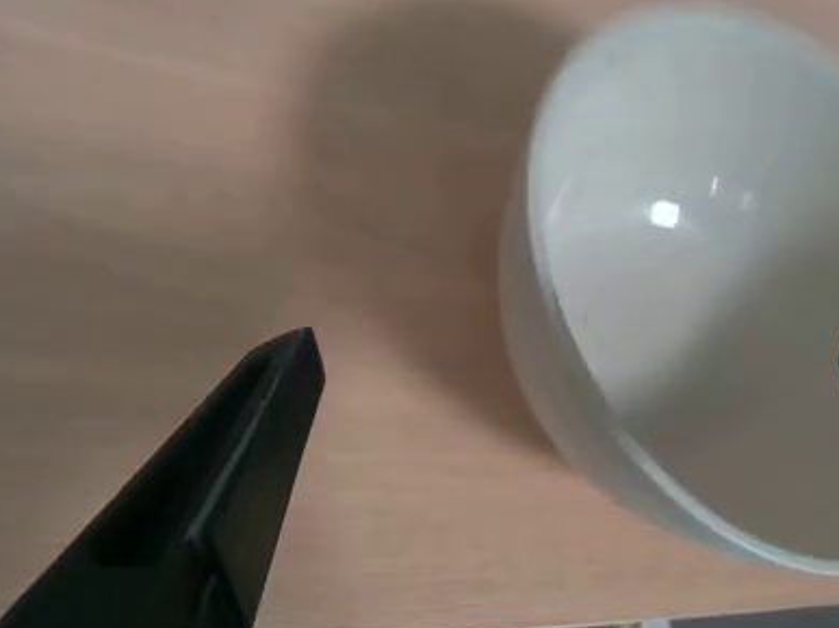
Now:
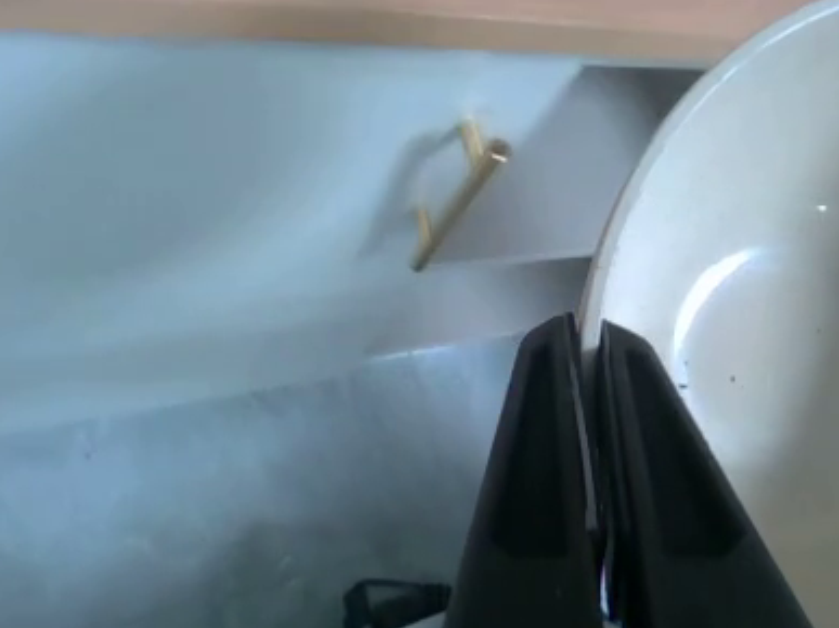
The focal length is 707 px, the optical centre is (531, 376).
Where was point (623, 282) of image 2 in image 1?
moved
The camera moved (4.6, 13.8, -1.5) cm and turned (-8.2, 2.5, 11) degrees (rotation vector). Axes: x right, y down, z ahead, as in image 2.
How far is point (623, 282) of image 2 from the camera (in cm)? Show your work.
Same point in image 1: it moved, so can't triangulate
Depth ~ 13.6 cm
